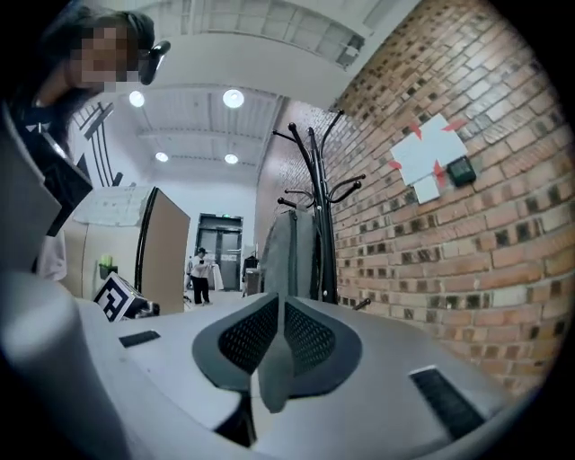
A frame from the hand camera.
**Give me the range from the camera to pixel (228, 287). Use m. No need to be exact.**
4.7

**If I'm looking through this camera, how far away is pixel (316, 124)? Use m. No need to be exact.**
1.2

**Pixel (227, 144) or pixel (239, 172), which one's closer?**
pixel (227, 144)

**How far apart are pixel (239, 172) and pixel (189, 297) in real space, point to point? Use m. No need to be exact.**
5.1

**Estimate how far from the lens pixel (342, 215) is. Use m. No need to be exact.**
0.8

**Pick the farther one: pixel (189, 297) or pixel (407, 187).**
pixel (189, 297)

